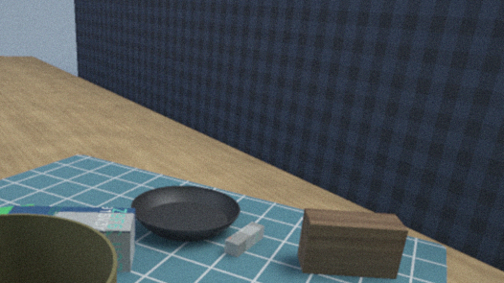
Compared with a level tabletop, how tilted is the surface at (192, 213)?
0°
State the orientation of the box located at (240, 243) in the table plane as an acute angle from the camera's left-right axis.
60°
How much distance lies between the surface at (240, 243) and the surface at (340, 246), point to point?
0.090 m
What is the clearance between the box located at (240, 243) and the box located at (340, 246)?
0.042 m
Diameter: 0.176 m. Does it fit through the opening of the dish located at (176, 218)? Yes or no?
No
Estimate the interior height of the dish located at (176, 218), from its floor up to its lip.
0.015 m
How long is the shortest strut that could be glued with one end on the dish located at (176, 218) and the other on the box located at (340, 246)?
0.067 m
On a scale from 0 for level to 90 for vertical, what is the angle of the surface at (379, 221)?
0°
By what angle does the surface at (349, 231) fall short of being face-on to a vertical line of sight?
88°
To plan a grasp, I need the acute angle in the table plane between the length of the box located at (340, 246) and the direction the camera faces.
86°
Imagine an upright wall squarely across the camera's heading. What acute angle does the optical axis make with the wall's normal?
15°
